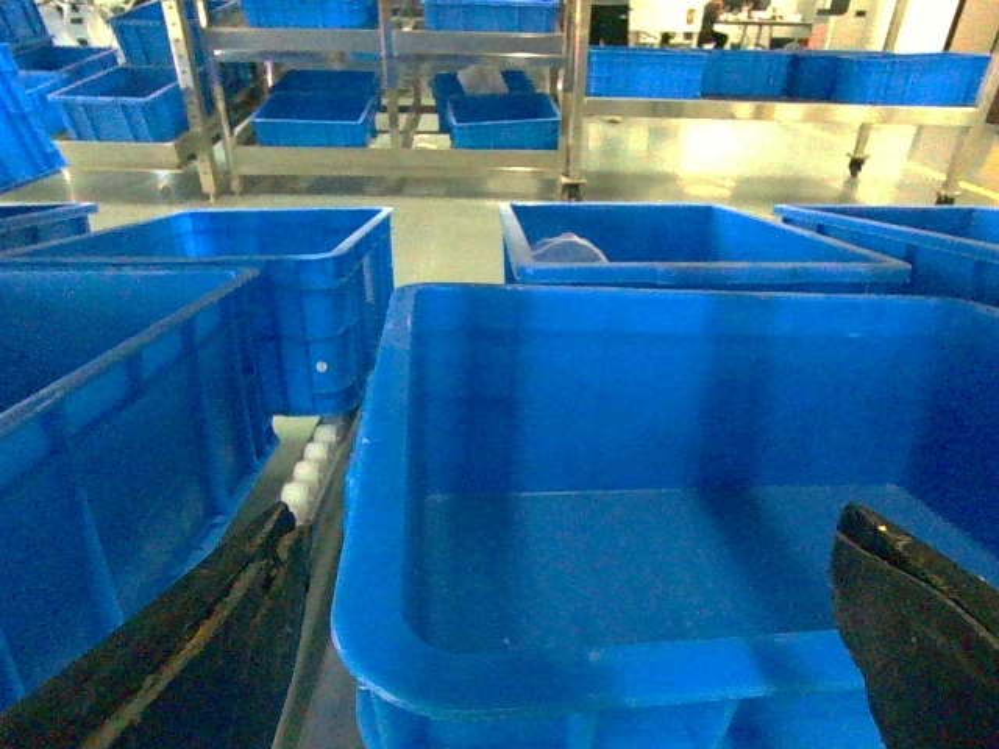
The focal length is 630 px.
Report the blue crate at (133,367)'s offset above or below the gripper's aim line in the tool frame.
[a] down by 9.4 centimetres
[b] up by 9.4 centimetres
a
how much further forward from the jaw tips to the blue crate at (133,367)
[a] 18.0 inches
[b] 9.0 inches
b
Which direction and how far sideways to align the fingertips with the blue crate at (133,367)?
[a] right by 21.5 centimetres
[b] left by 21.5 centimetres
b
